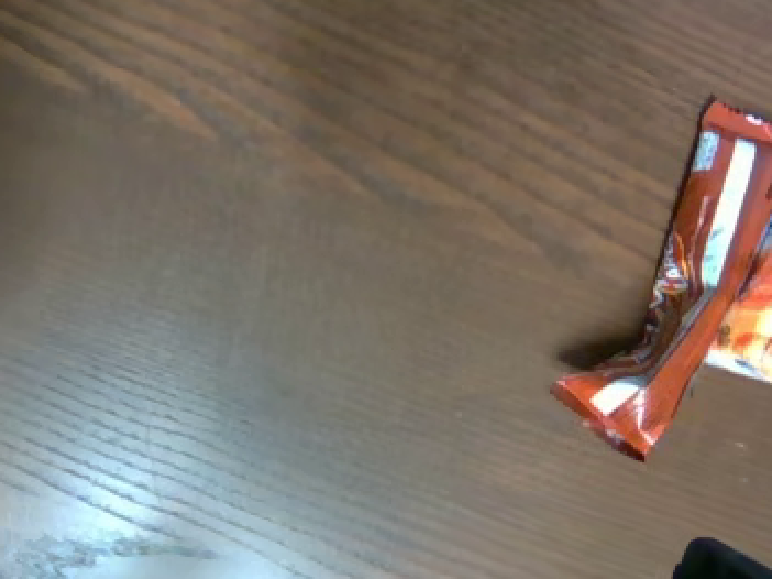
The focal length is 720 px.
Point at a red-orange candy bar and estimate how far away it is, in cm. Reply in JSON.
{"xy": [621, 397], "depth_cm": 31.3}
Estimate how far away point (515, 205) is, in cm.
33.7
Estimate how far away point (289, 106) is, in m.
0.325
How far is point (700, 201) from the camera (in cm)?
33.6
